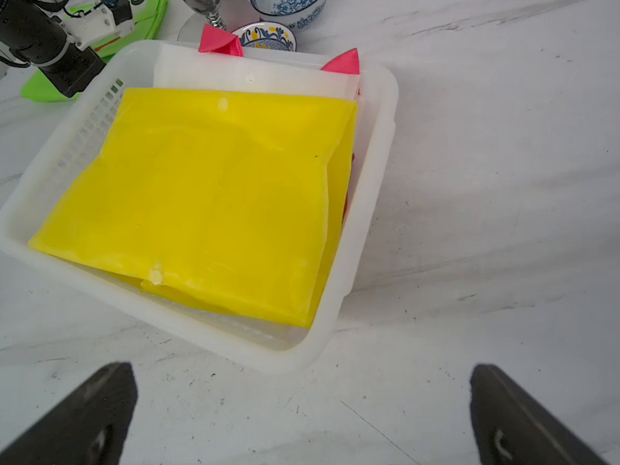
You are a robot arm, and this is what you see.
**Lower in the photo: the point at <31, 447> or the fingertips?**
The point at <31, 447> is lower in the photo.

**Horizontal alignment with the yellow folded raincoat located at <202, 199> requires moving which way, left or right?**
Should be left.

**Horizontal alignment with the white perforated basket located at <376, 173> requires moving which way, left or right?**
Should be right.

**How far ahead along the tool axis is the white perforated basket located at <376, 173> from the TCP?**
Estimated 20.0 centimetres.

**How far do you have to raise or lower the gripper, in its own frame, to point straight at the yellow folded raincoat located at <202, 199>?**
It's 6.3 centimetres down.

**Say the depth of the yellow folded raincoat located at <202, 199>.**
Approximately 31.0 centimetres.

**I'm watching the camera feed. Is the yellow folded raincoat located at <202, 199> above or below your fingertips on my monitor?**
In the photo, the yellow folded raincoat located at <202, 199> is above the fingertips.

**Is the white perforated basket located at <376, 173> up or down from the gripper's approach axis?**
It's down.

